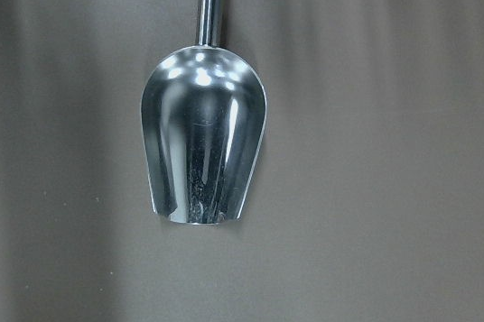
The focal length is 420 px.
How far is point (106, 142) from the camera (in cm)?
35.3
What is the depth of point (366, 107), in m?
0.37
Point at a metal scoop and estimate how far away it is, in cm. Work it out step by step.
Position in the image: (204, 96)
Endpoints: (152, 74), (255, 74)
Apparent size = 255 - 152 = 103 px
Actual size: about 7.8 cm
Depth = focal length * actual size / apparent size = 420 * 7.8 / 103 = 31.8 cm
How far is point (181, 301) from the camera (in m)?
0.36
